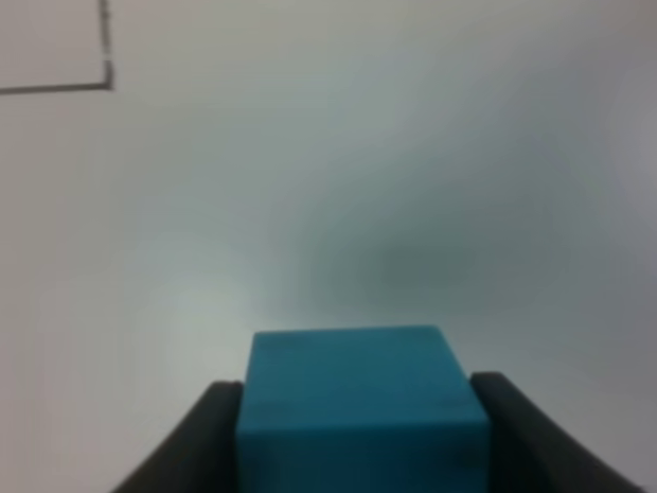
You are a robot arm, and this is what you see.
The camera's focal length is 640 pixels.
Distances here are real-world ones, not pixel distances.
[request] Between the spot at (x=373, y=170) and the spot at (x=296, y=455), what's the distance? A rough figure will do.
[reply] Straight line: 14 cm.
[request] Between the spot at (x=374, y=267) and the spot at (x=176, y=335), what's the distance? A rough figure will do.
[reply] Straight line: 8 cm.
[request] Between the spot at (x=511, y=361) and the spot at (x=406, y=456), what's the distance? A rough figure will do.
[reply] Straight line: 14 cm.
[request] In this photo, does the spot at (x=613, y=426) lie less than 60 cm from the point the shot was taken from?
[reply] Yes
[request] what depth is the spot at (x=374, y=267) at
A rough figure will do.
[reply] 23 cm.
